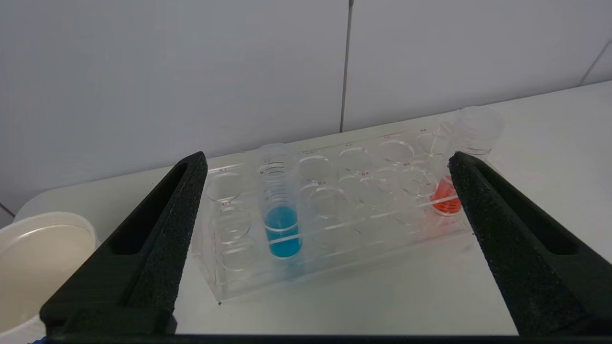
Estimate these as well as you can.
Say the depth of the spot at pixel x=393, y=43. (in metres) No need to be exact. 0.35 metres
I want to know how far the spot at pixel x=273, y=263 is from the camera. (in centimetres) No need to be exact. 27 centimetres
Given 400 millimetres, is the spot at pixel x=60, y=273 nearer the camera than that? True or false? true
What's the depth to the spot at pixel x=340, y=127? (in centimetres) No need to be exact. 41 centimetres
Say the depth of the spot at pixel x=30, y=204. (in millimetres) 344 millimetres
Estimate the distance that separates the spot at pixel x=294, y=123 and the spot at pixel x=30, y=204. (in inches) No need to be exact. 12 inches
